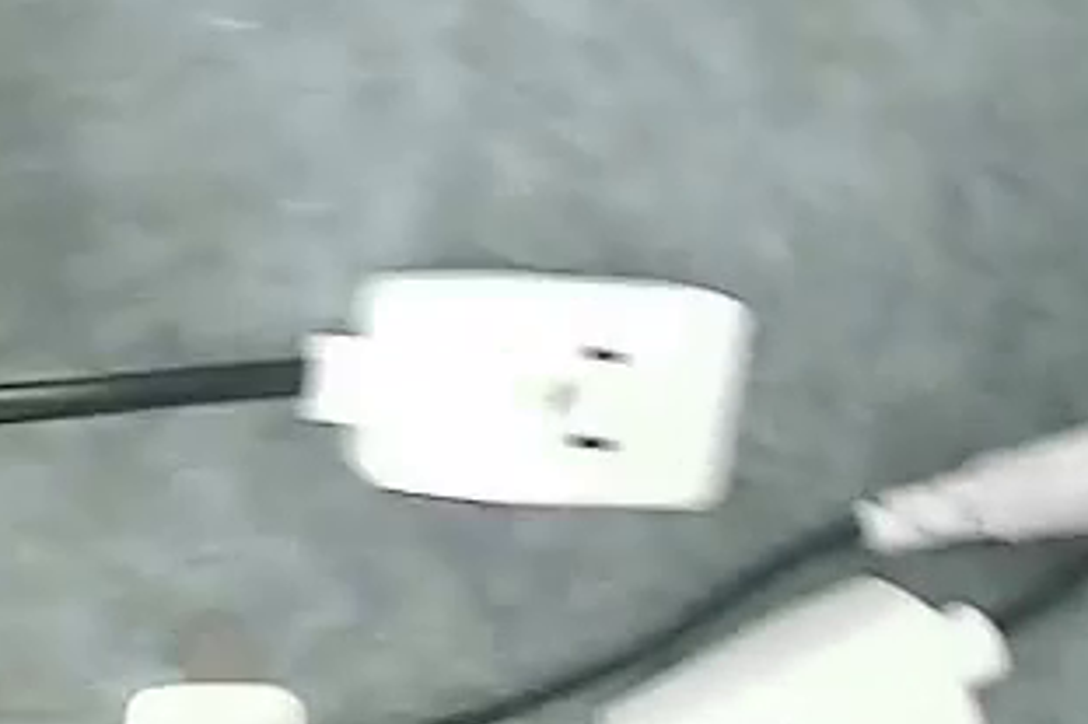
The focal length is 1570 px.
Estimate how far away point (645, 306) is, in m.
0.212
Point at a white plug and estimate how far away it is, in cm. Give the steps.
Pixel: (481, 386)
Endpoints: (310, 375), (739, 402)
Span in the image = √((739 - 310)² + (402 - 375)²) = 430 px
Actual span ≈ 6.0 cm
Distance from the camera = focal length × actual span / span in the image = 1570 × 6.0 / 430 = 21.9 cm
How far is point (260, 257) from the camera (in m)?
0.225
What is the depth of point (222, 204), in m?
0.222
